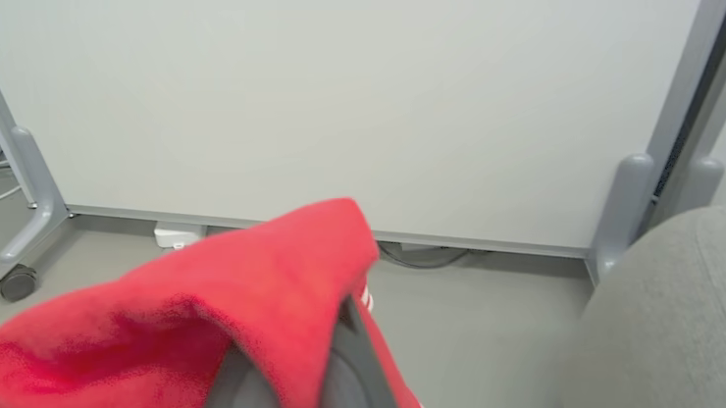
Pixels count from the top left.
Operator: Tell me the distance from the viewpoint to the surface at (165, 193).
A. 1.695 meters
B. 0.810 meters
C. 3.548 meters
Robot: B.
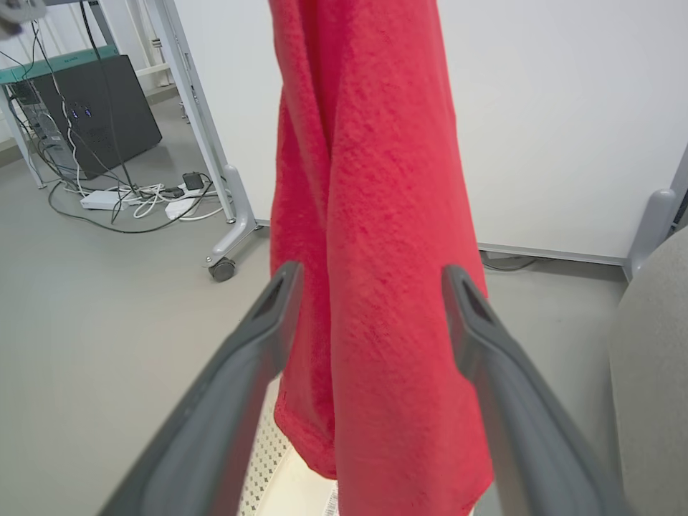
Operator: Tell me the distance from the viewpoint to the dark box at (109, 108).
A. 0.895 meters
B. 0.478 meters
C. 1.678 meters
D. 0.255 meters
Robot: C.
